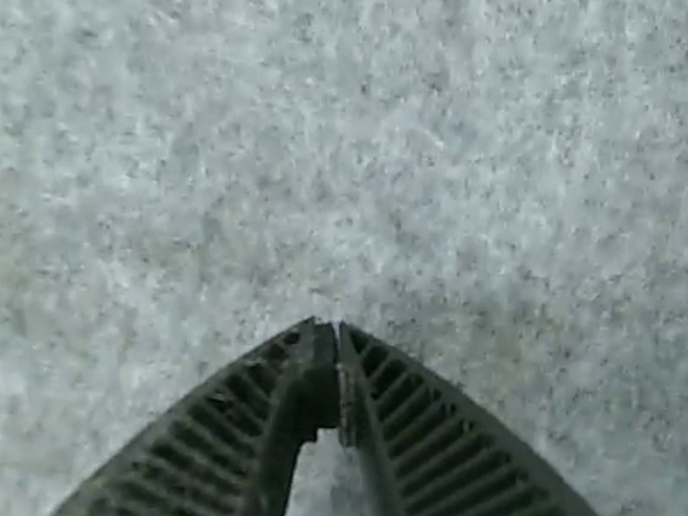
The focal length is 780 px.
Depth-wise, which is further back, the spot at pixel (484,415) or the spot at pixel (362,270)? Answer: the spot at pixel (362,270)
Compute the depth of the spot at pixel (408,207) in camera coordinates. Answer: 14.2 cm
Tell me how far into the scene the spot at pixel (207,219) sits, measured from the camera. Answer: 14.0 cm
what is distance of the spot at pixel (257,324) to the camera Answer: 14.0 cm
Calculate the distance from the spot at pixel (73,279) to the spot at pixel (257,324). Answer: 3.2 cm
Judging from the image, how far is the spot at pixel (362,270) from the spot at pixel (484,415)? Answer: 4.3 cm
